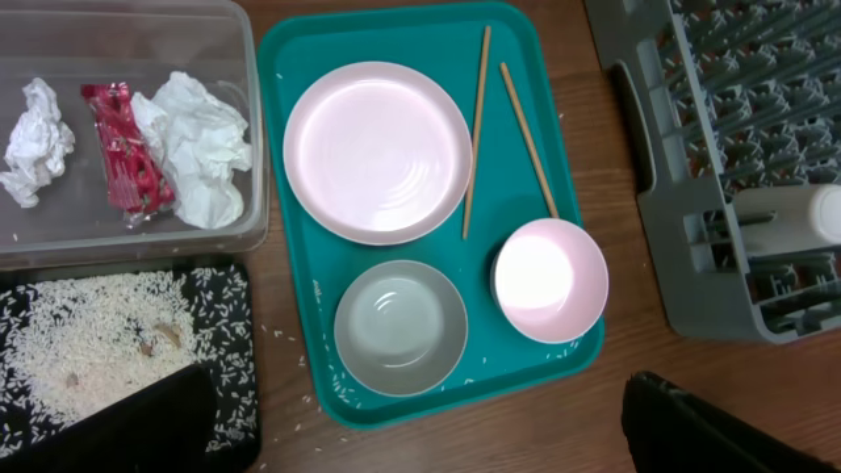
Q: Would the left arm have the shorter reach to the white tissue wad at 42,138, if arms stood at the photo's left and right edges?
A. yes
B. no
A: A
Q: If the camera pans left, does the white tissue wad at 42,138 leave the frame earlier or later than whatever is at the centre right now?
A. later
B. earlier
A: A
